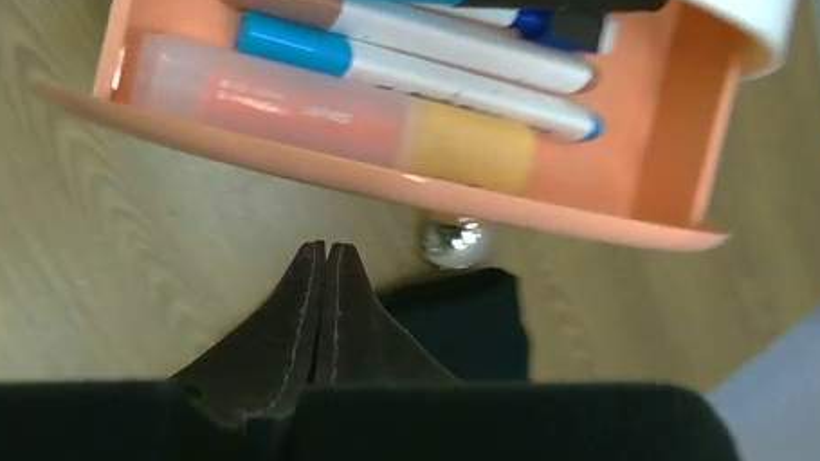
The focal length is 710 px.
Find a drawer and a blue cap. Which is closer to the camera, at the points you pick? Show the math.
Drawer: at (631, 188), depth ≈ 24.9 cm
Blue cap: at (267, 36), depth ≈ 18.2 cm
Depths: 18.2 < 24.9
Closer to the camera: blue cap
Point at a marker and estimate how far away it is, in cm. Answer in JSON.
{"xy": [415, 31], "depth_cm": 20.2}
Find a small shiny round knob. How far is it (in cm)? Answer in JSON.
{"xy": [455, 244], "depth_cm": 43.0}
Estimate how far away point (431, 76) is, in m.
0.200
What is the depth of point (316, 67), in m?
0.189
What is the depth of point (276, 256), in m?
0.399
